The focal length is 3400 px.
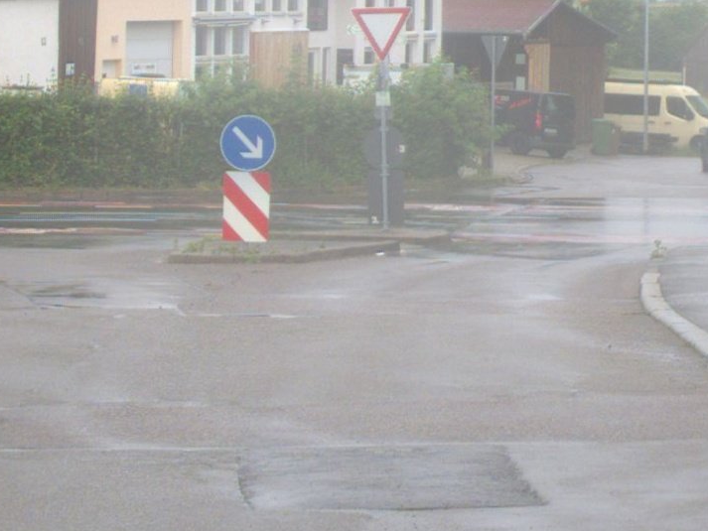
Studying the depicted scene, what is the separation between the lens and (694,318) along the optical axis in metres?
25.7

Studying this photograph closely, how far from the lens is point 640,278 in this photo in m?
32.5

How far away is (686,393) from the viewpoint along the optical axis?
19.3 m

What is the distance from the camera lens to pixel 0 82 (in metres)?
65.2

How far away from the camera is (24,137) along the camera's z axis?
65102mm

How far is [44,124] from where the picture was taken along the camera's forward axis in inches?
2555
